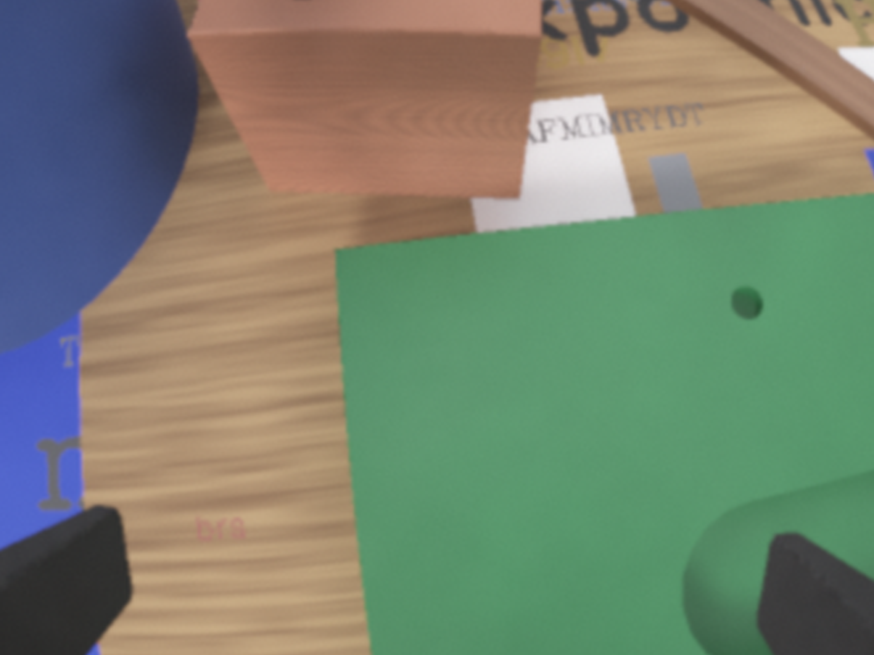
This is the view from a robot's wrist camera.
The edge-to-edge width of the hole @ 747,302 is 1 centimetre.
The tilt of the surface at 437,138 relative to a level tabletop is 90 degrees.
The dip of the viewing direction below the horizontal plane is 73 degrees.
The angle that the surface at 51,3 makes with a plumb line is 2 degrees.
